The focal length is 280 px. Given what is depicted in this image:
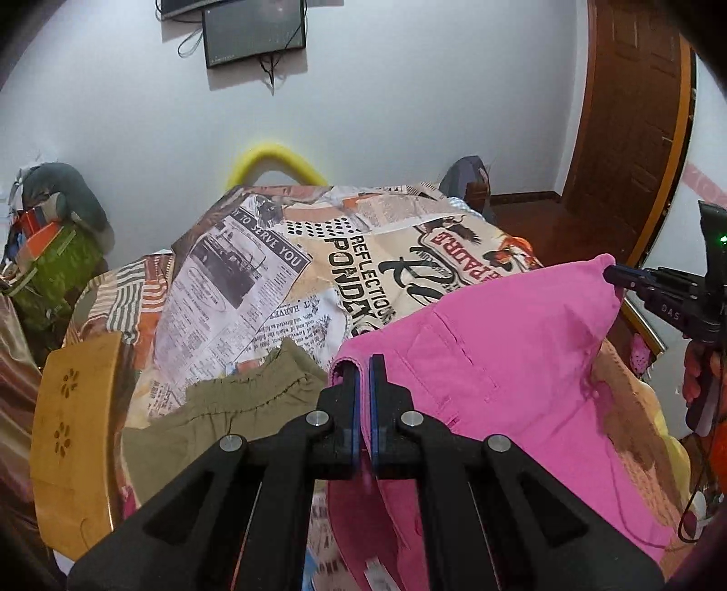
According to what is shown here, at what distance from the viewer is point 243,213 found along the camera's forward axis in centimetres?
47.8

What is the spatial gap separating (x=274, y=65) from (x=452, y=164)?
1.077 m

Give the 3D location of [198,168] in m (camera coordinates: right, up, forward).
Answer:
(-0.738, 0.551, 0.992)

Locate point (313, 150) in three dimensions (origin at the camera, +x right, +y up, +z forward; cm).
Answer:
(-23.5, 64.7, 114.1)

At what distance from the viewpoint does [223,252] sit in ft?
1.443

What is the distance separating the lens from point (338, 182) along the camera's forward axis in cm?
129.8

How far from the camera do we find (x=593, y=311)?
0.171 m

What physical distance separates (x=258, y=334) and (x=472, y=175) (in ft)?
4.377

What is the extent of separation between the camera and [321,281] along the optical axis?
1.367 ft

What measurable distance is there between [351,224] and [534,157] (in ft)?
5.906

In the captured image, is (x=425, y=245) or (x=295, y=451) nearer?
(x=295, y=451)

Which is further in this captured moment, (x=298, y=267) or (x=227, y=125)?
(x=227, y=125)

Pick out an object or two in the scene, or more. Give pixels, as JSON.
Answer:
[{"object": "wooden door", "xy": [635, 113]}, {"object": "pink pants", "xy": [500, 363]}]

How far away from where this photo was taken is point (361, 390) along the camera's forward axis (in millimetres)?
98

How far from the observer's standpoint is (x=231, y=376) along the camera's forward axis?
339 mm

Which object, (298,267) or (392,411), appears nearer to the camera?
(392,411)

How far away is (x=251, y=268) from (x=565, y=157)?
230.2 centimetres

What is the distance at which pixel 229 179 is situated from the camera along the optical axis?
1086 millimetres
